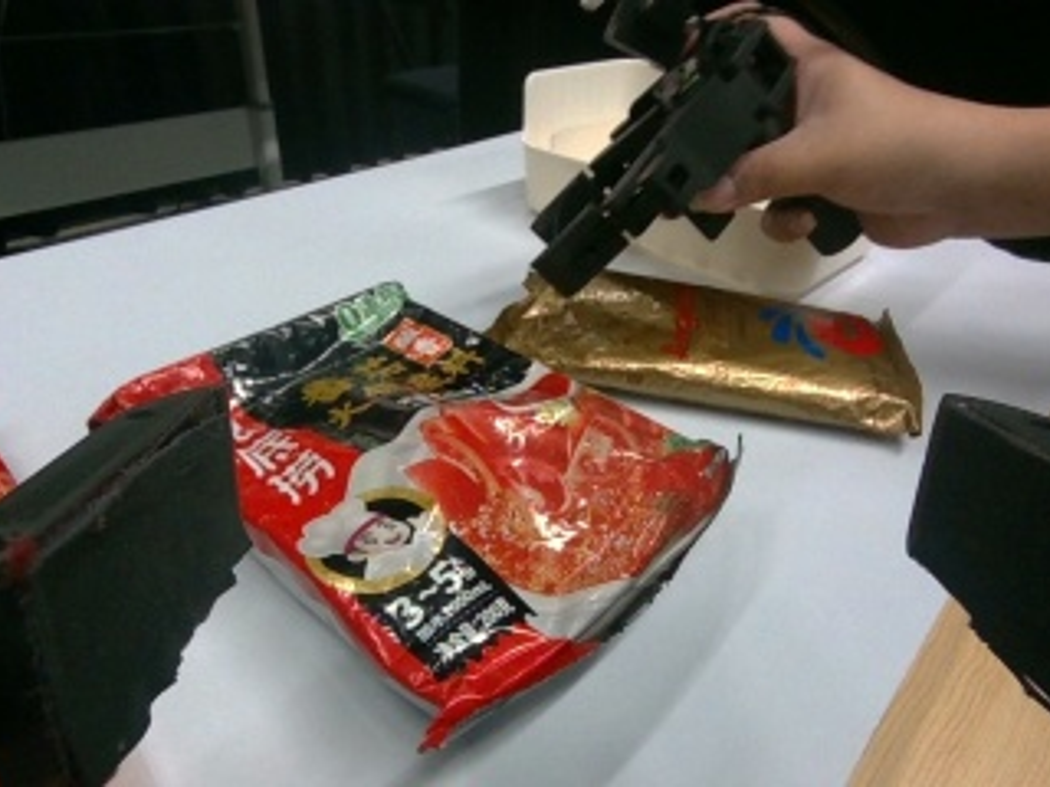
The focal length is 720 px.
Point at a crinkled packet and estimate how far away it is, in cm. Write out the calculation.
Position in the image: (671, 339)
Endpoints: (504, 311), (918, 380)
Span in pixels = sqrt((918 - 504)^2 + (380 - 311)^2) = 420 px
Real span ≈ 18.9 cm
Distance = focal length * real span / span in pixels = 720 * 18.9 / 420 = 32.4 cm
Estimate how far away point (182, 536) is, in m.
0.075
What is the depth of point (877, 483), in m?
0.283
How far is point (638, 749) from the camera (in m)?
0.189
